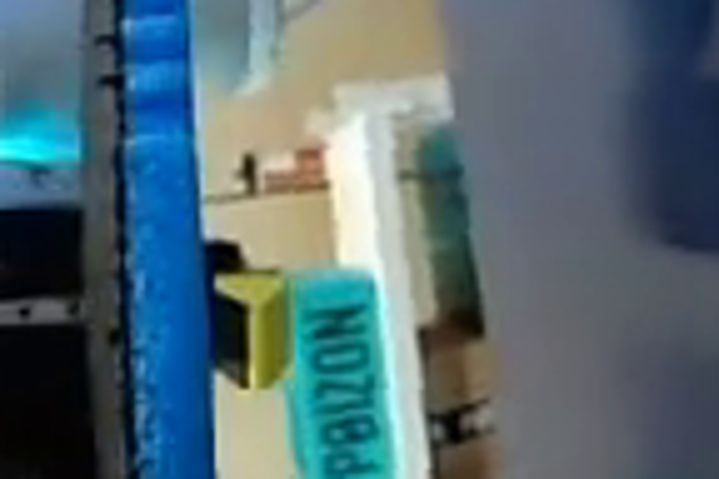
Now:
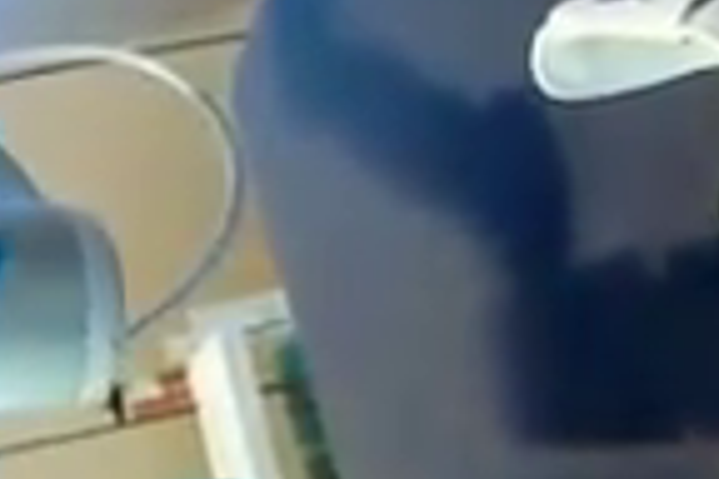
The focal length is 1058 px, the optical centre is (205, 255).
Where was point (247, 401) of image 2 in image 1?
[383, 187]
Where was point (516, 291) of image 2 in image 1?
out of view
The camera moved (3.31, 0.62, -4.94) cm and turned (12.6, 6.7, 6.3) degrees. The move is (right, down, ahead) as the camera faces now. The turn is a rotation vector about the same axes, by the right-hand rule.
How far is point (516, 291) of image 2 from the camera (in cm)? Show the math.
In image 1: out of view, so can't triangulate
Depth by eye ≈ 63.0 cm
